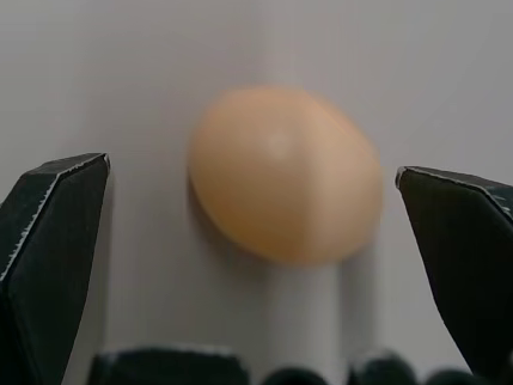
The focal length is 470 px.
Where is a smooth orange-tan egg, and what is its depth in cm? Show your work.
Pixel: (287, 173)
Endpoints: (190, 175), (382, 175)
Size in the image = 382 - 190 = 192 px
True size ≈ 4.5 cm
Distance = focal length * true size / size in the image = 470 * 4.5 / 192 = 11.0 cm
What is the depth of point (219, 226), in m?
0.111
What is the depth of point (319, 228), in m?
0.102
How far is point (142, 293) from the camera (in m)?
0.112
